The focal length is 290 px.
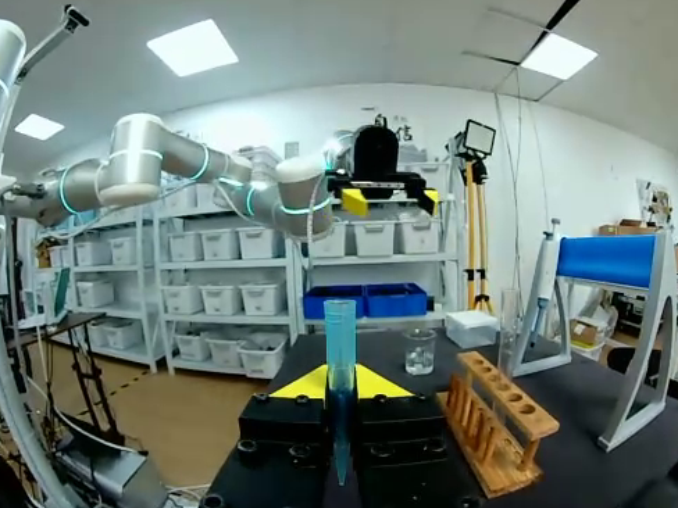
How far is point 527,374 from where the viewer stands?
0.459m

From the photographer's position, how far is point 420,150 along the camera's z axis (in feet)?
8.145

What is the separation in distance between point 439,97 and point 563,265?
2.687 m

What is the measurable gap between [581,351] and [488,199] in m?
1.602

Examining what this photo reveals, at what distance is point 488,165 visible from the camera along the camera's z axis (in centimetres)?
246.3

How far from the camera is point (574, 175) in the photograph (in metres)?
2.428

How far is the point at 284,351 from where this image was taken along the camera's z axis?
82.01 inches

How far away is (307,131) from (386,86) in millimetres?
906

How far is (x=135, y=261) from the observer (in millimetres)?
2124

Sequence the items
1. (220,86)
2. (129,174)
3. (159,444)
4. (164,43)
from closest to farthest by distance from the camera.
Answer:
(129,174), (159,444), (164,43), (220,86)

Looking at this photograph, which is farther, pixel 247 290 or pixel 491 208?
pixel 491 208

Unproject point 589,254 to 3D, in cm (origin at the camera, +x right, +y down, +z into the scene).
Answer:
(38.9, -0.2, 33.2)

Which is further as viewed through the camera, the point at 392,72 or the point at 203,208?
the point at 392,72

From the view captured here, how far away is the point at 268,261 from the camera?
6.706 ft

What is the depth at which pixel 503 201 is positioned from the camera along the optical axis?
2.453 m

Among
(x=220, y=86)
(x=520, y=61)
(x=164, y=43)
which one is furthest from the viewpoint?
(x=220, y=86)

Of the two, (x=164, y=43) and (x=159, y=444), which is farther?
(x=164, y=43)

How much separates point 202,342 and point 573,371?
7.837 feet

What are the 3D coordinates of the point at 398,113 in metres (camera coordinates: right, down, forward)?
(0.552, -1.336, 2.510)

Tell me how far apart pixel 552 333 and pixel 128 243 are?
13.267 feet

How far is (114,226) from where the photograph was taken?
242.9 cm

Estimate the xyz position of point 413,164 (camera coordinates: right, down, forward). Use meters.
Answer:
(0.531, -0.647, 1.995)

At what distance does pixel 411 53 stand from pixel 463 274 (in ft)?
6.096
